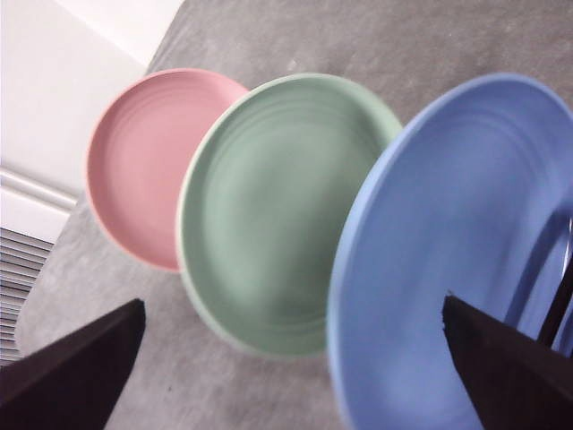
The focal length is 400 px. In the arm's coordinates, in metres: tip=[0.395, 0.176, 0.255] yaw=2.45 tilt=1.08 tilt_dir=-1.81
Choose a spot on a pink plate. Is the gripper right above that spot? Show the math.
Pink plate: at (153, 161)
Going straight down, the gripper lands at: (499, 394)
Offset right in the picture ≈ -0.236 m
Offset up in the picture ≈ 0.216 m
Picture right, in the arm's axes = (cos(yaw), sin(yaw)) = (cos(2.45), sin(2.45)) = (-0.770, 0.638)
Picture up, in the arm's axes = (-sin(yaw), cos(yaw)) = (-0.638, -0.770)
Move = offset right × picture right + offset up × picture up = -0.236 × (-0.770, 0.638) + 0.216 × (-0.638, -0.770) = (0.044, -0.317) m
Goal = tip + move = (0.395, 0.176) + (0.044, -0.317) = (0.439, -0.141) m
Length of the move = √(0.044² + (-0.317)²) = 0.320 m
Lined up (within 0.02 m)? 0.320 ≥ 0.02, so no
